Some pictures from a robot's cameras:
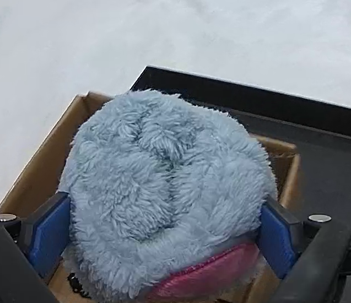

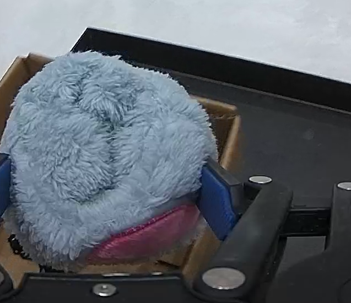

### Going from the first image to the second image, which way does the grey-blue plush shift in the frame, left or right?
left

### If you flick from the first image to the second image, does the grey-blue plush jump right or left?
left

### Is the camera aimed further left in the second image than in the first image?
no

